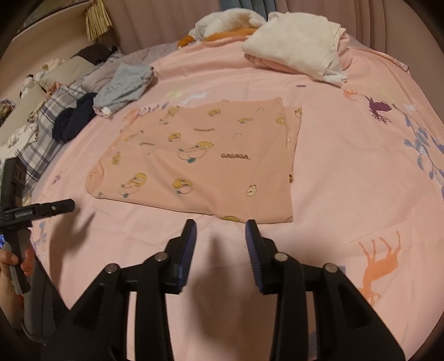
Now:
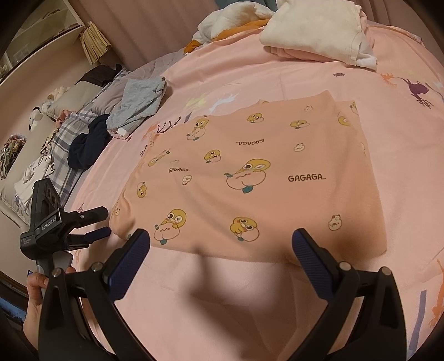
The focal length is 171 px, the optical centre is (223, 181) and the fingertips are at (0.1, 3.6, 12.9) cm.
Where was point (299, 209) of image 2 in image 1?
[225, 177]
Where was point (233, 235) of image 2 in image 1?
[174, 190]
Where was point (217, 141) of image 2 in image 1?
[180, 126]
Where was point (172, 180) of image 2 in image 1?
[140, 151]
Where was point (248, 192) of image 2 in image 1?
[191, 162]
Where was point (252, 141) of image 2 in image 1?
[205, 129]
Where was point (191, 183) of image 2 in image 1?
[153, 154]
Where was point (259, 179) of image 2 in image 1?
[201, 154]
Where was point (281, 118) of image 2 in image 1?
[234, 114]
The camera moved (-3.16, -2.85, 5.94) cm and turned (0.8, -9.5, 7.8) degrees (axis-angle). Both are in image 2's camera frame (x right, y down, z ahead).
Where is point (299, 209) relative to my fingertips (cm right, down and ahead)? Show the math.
In image 1: (225, 177)
Lens distortion: too large to triangulate
Depth ≈ 13.5 cm
Right of the camera ≈ 6.6 cm
Down from the camera ≈ 2.4 cm
Offset = (right, down, depth) − fingertips = (6.6, 2.4, 13.5) − (0.1, 3.6, 12.9) = (6.5, -1.2, 0.6) cm
Between the fingers? no
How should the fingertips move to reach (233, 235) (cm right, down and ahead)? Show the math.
In image 1: (174, 190)
Lens distortion: small
With the camera's turn undone = (174, 190) rotated by (-0.8, 9.5, -7.8) degrees = (205, 197)
Shift in y = 197 − 235 = -38 px
Pixels from centre = 197 − 181 = 16 px
Depth = (focal length × move down − pixels from centre × move ahead) / shift = (171 × (-2.85) − 16 × 5.94) / (-38) = (-487.35 − 95.04) / (-38) = -582.39 / (-38) = 15.3 cm
Right of the camera ≈ 1.0 cm
Down from the camera ≈ 5.0 cm
Offset = (right, down, depth) − fingertips = (1.0, 5.0, 15.3) − (0.1, 3.6, 12.9) = (0.9, 1.4, 2.4) cm
Between the fingers? no
